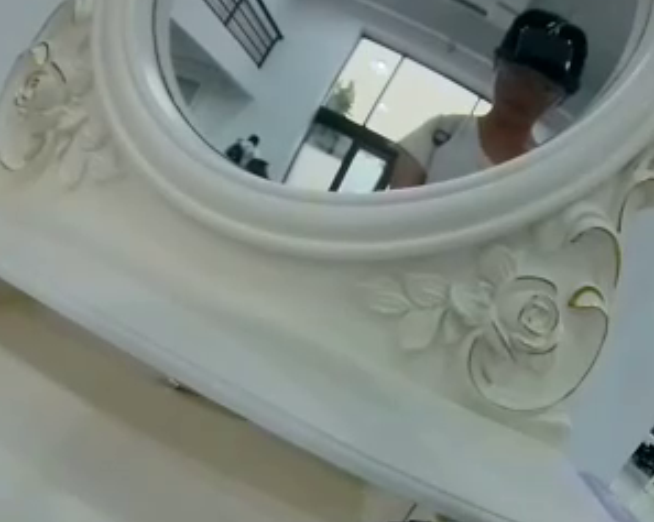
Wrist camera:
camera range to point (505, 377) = 240 millimeters
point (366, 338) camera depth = 261 millimeters
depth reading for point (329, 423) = 157 millimeters
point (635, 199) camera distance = 211 millimeters
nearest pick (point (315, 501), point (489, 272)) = point (315, 501)
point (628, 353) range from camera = 240 millimeters
